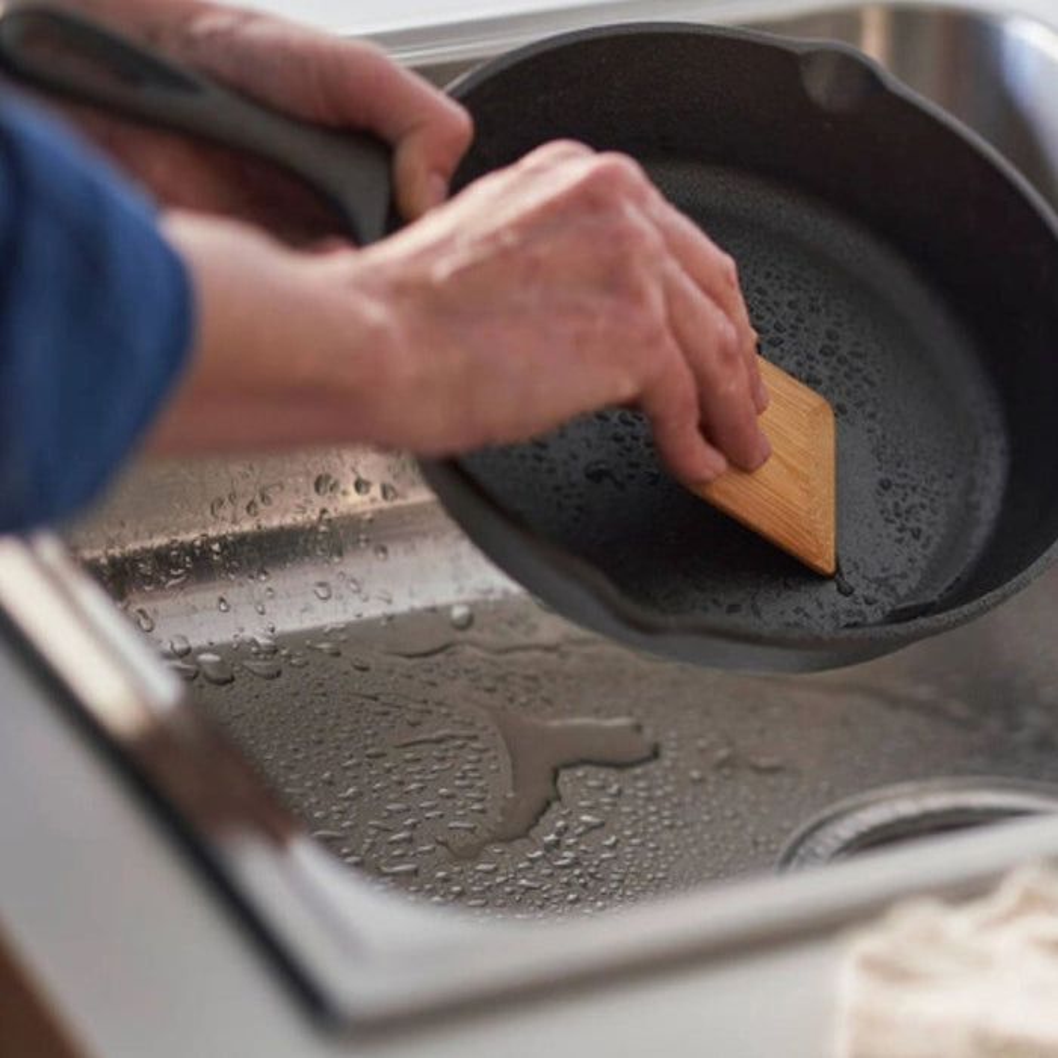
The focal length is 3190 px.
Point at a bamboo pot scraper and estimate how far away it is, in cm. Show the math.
Location: (788, 475)
Edges: (788, 375), (788, 550)
Apparent size = 550 − 375 = 175 px
Actual size ≈ 4.8 cm
Distance = focal length × actual size / apparent size = 3190 × 4.8 / 175 = 87.5 cm
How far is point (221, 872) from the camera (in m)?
0.680
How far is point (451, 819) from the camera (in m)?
0.915
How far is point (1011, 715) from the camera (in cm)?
95.9
